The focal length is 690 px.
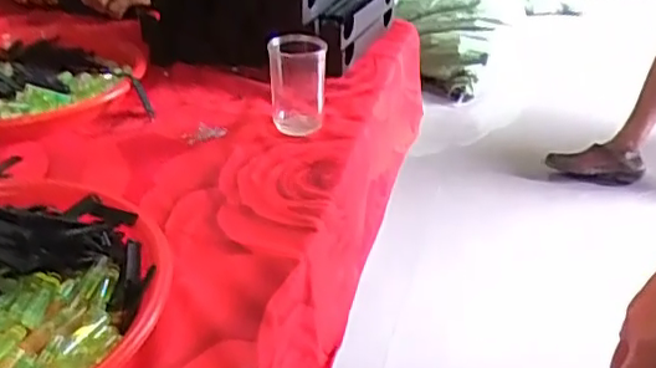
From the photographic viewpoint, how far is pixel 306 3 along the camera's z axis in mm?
696

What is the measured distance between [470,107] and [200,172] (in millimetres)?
1585

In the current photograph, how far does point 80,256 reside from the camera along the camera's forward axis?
0.447 meters

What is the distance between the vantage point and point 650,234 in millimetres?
1584

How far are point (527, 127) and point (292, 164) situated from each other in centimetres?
223.5

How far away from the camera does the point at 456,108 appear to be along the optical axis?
6.615 ft

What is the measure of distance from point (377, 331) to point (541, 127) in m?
1.746

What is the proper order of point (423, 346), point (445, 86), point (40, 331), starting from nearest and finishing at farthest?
point (40, 331), point (423, 346), point (445, 86)

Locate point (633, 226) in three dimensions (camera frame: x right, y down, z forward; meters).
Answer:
(0.694, 0.098, 1.579)

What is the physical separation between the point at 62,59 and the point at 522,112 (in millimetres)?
2039

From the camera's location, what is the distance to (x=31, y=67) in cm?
74.8

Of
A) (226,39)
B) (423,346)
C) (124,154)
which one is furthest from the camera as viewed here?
(423,346)

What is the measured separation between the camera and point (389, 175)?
81.7cm

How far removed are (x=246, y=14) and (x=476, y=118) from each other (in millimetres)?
1524

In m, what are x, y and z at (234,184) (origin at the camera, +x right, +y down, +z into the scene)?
(-0.077, 0.001, 0.567)

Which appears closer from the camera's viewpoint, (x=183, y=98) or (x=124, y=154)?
(x=124, y=154)

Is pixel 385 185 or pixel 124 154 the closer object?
pixel 124 154

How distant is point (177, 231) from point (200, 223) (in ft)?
0.061

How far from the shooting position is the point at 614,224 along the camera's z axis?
5.153 feet

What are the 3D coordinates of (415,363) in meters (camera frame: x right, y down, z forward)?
(0.173, 0.354, 1.368)

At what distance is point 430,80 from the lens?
6.406 ft

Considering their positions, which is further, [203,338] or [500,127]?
[500,127]

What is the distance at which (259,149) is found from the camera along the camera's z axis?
61.7 centimetres
